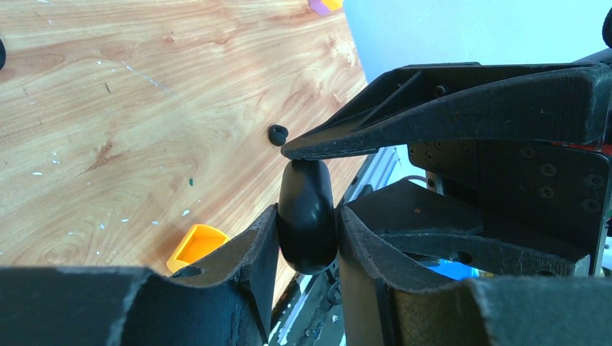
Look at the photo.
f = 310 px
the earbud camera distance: 4.7 in
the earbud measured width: 0.9 in
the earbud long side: 2.0 in
